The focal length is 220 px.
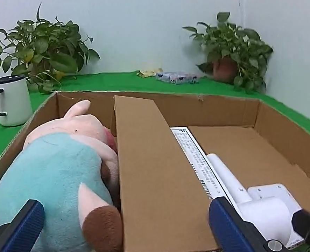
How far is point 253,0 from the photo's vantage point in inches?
38.42

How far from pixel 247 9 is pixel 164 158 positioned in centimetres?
125.4

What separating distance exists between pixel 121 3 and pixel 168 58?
393 mm

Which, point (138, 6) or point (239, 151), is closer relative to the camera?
point (239, 151)

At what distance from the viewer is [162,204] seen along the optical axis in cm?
12.6

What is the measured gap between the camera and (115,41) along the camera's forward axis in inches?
41.72

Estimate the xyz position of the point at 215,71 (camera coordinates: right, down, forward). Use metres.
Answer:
(0.330, -0.291, 1.110)

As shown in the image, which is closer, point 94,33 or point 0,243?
point 0,243

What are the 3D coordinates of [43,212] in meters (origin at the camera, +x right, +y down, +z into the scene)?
(-0.062, 0.050, 0.104)

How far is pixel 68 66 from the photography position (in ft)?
2.726

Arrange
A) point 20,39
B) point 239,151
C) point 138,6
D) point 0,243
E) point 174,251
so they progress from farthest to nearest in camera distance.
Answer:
1. point 138,6
2. point 20,39
3. point 239,151
4. point 174,251
5. point 0,243

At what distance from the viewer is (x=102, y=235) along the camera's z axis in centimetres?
10.0

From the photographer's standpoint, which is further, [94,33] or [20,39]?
[94,33]

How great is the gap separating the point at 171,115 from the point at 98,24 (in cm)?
81.8

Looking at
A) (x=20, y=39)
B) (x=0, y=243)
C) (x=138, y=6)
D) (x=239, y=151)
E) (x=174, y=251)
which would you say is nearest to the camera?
(x=0, y=243)

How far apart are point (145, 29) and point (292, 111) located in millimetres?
821

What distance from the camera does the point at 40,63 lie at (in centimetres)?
76.9

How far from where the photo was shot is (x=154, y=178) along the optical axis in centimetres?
14.9

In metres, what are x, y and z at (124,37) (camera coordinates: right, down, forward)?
(-0.147, -0.471, 1.060)

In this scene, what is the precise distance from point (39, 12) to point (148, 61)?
65.4 centimetres

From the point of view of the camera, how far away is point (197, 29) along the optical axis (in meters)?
1.109

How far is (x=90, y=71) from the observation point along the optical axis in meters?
1.095

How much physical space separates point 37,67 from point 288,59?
1.095 m
